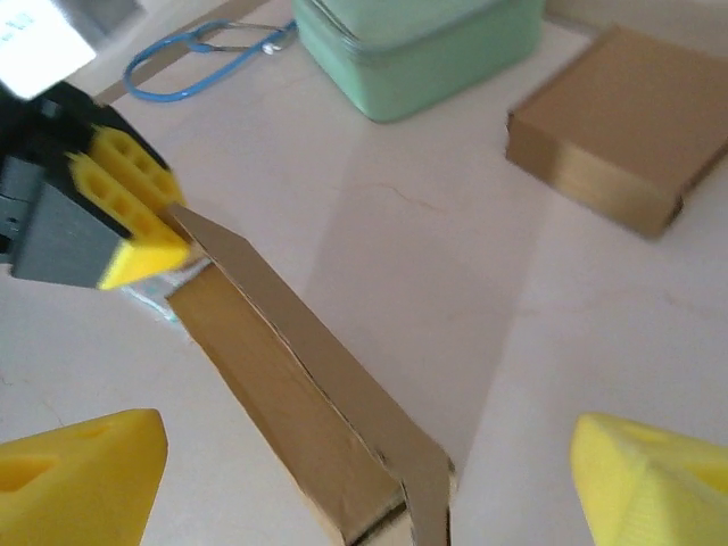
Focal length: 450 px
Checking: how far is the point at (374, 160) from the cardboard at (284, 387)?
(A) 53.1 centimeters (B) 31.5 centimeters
(B) 31.5 centimeters
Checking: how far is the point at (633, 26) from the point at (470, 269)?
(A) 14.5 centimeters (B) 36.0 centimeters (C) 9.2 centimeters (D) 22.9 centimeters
(B) 36.0 centimeters
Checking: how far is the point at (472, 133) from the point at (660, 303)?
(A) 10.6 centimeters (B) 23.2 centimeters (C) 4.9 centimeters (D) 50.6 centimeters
(B) 23.2 centimeters
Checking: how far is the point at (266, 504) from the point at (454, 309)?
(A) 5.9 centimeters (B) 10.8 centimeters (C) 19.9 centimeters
(C) 19.9 centimeters
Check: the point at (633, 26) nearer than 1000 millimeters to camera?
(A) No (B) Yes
(B) Yes
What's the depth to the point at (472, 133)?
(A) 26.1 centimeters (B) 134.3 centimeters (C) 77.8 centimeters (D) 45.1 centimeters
(D) 45.1 centimeters
